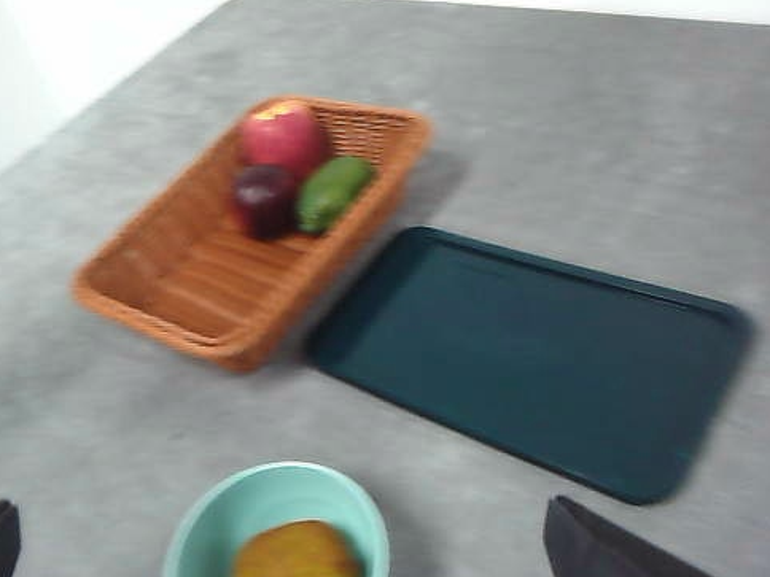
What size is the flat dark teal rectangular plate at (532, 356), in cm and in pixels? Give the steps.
True span ≈ 26.3 cm
Edges: (363, 273), (712, 418)
Apparent span = sqrt((712 - 363)^2 + (418 - 273)^2) = 378 px
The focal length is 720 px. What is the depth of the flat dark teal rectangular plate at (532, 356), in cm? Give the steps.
Depth = focal length * true span / apparent span = 720 * 26.3 / 378 = 50.1 cm
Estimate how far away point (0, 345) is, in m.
0.646
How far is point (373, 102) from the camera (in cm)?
74.8
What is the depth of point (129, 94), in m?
0.910
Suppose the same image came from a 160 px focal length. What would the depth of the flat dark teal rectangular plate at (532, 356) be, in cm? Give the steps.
Depth = focal length * true span / apparent span = 160 * 26.3 / 378 = 11.1 cm
